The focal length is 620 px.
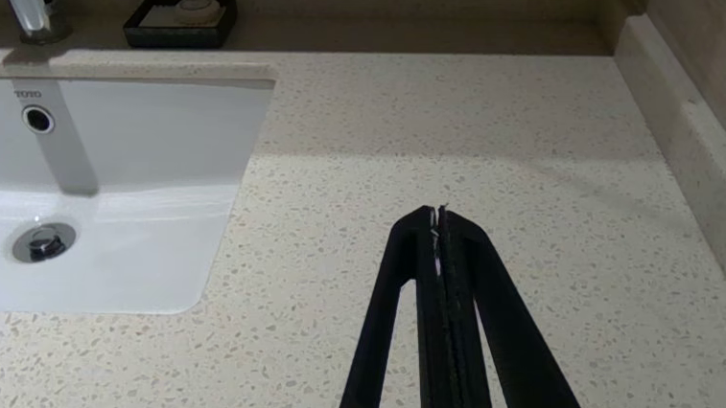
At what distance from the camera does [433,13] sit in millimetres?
602

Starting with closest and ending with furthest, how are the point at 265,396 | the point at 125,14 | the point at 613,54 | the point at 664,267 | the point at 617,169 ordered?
the point at 265,396 → the point at 664,267 → the point at 617,169 → the point at 613,54 → the point at 125,14

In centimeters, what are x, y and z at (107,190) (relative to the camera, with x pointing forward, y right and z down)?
(64.0, -25.7, -1.3)

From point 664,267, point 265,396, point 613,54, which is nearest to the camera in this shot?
point 265,396

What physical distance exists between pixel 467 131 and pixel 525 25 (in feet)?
0.627

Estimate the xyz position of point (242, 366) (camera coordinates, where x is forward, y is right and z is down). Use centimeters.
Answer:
(30.1, -5.9, 8.0)

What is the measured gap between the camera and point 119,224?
61.0 cm

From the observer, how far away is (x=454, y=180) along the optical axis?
40.4cm

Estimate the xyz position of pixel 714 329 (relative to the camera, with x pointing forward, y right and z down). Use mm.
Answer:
(300, 178, 64)

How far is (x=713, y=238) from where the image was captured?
33.9 cm

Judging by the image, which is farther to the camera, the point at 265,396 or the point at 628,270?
the point at 628,270

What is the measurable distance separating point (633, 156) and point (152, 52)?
42.7cm

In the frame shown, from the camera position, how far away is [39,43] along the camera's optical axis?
609 millimetres

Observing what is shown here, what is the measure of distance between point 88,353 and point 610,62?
0.436 metres

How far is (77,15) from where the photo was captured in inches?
25.46

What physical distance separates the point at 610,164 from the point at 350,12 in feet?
1.027

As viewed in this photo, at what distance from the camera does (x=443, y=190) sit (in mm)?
397

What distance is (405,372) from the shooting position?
0.947 feet

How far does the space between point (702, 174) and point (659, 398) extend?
0.148m

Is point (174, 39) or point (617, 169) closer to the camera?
point (617, 169)

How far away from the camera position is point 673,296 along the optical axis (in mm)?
317

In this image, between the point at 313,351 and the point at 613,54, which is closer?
the point at 313,351

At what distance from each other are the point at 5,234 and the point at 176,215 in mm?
167
